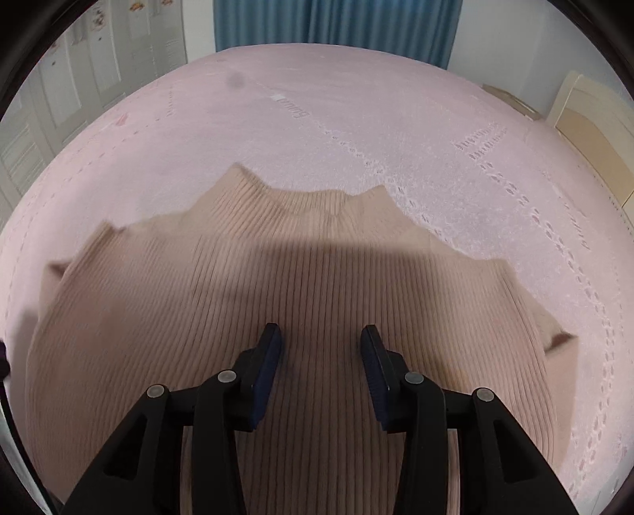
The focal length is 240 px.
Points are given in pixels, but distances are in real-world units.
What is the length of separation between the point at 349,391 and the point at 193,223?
0.156 metres

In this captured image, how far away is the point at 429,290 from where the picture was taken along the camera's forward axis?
0.480ft

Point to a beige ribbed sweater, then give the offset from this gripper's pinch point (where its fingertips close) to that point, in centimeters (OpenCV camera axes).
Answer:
(317, 301), offset (-0.3, -1.9, 0.8)

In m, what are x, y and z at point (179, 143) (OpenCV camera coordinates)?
(-0.180, -0.162, 0.243)

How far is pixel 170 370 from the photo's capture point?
0.350ft

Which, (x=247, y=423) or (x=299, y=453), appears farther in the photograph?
(x=299, y=453)

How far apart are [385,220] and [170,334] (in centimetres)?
16.4

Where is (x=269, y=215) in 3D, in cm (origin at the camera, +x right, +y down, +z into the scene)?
(-3.7, -4.0, 17.0)

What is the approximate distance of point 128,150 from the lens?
245mm

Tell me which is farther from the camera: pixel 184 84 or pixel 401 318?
pixel 184 84

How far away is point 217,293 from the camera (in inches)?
5.32

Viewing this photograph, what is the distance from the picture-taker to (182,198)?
186 mm

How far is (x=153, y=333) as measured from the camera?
4.62 inches

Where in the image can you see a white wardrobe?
(71, 79)

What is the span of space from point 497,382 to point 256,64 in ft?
2.757

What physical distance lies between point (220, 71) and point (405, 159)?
636mm

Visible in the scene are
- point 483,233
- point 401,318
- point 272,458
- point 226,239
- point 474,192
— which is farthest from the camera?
point 474,192

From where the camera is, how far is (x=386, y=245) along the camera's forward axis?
6.40 inches

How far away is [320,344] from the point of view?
0.407 ft
